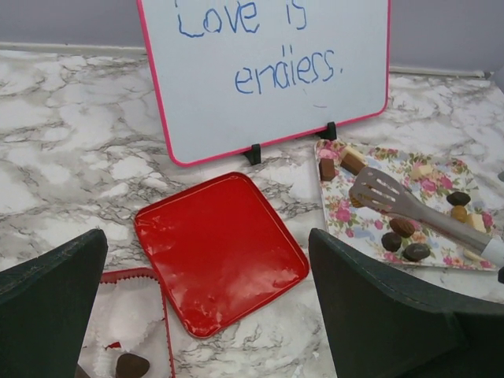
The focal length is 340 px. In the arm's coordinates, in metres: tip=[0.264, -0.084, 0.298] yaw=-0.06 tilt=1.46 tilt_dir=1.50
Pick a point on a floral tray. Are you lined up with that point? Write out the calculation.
Floral tray: at (357, 224)
Spot straight below the gripper: (172, 339)
Gap right in the picture ≈ 0.267 m
Gap up in the picture ≈ 0.177 m
Picture right, in the arm's axes = (cos(yaw), sin(yaw)) = (cos(-0.06), sin(-0.06)) = (0.998, -0.060)
Picture up, in the arm's axes = (-sin(yaw), cos(yaw)) = (0.060, 0.998)
Move = gap right · picture right + gap up · picture up = 0.267 · (0.998, -0.060) + 0.177 · (0.060, 0.998) = (0.277, 0.161) m
Target = tip + move = (0.264, -0.084) + (0.277, 0.161) = (0.541, 0.077) m
Length of the move = √(0.277² + 0.161²) = 0.320 m
Lined up (within 0.02 m)? 0.320 ≥ 0.02, so no
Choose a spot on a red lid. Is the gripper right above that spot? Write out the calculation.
Red lid: at (218, 243)
Spot straight below the gripper: (172, 339)
Gap right in the picture ≈ 0.053 m
Gap up in the picture ≈ 0.129 m
Picture right, in the arm's axes = (cos(yaw), sin(yaw)) = (cos(-0.06), sin(-0.06)) = (0.998, -0.060)
Picture up, in the arm's axes = (-sin(yaw), cos(yaw)) = (0.060, 0.998)
Move = gap right · picture right + gap up · picture up = 0.053 · (0.998, -0.060) + 0.129 · (0.060, 0.998) = (0.061, 0.126) m
Target = tip + move = (0.264, -0.084) + (0.061, 0.126) = (0.325, 0.042) m
Length of the move = √(0.061² + 0.126²) = 0.140 m
Lined up (within 0.02 m)? 0.140 ≥ 0.02, so no
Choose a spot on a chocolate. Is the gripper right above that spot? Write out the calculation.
Chocolate: at (392, 240)
Spot straight below the gripper: (172, 339)
Gap right in the picture ≈ 0.309 m
Gap up in the picture ≈ 0.149 m
Picture right, in the arm's axes = (cos(yaw), sin(yaw)) = (cos(-0.06), sin(-0.06)) = (0.998, -0.060)
Picture up, in the arm's axes = (-sin(yaw), cos(yaw)) = (0.060, 0.998)
Move = gap right · picture right + gap up · picture up = 0.309 · (0.998, -0.060) + 0.149 · (0.060, 0.998) = (0.317, 0.130) m
Target = tip + move = (0.264, -0.084) + (0.317, 0.130) = (0.581, 0.046) m
Length of the move = √(0.317² + 0.130²) = 0.343 m
Lined up (within 0.02 m)? 0.343 ≥ 0.02, so no
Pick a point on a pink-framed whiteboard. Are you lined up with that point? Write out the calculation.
Pink-framed whiteboard: at (269, 67)
Spot straight below the gripper: (172, 339)
Gap right in the picture ≈ 0.109 m
Gap up in the picture ≈ 0.366 m
Picture right, in the arm's axes = (cos(yaw), sin(yaw)) = (cos(-0.06), sin(-0.06)) = (0.998, -0.060)
Picture up, in the arm's axes = (-sin(yaw), cos(yaw)) = (0.060, 0.998)
Move = gap right · picture right + gap up · picture up = 0.109 · (0.998, -0.060) + 0.366 · (0.060, 0.998) = (0.131, 0.359) m
Target = tip + move = (0.264, -0.084) + (0.131, 0.359) = (0.395, 0.275) m
Length of the move = √(0.131² + 0.359²) = 0.382 m
Lined up (within 0.02 m)? 0.382 ≥ 0.02, so no
